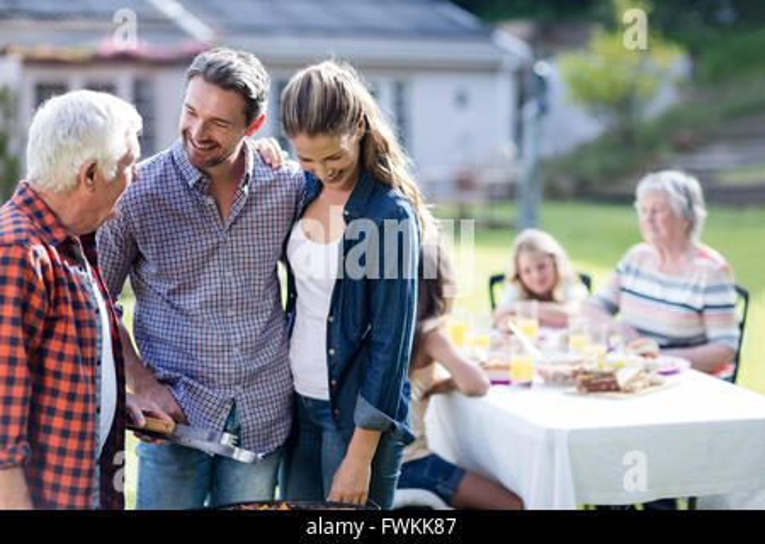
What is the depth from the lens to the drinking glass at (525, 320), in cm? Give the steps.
Opposite edges: (527, 301), (531, 339)
Actual size across the view ≈ 19.8 cm
Apparent size = √((531 - 527)² + (339 - 301)²) = 38 px
Focal length ≈ 890 px
Depth = focal length · actual size / apparent size = 890 · 19.8 / 38 = 463.7 cm
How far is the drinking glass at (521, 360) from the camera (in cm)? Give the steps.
Opposite edges: (518, 340), (518, 386)
Actual size across the view ≈ 18.7 cm
Apparent size = 386 - 340 = 46 px
Depth = focal length · actual size / apparent size = 890 · 18.7 / 46 = 361.8 cm
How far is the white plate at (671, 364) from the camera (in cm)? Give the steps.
Opposite edges: (649, 363), (689, 368)
Actual size across the view ≈ 17.2 cm
Apparent size = √((689 - 649)² + (368 - 363)²) = 40 px
Depth = focal length · actual size / apparent size = 890 · 17.2 / 40 = 382.7 cm
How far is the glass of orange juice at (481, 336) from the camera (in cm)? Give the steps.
Opposite edges: (482, 313), (479, 360)
Actual size across the view ≈ 22.4 cm
Apparent size = √((482 - 479)² + (360 - 313)²) = 47 px
Depth = focal length · actual size / apparent size = 890 · 22.4 / 47 = 424.2 cm
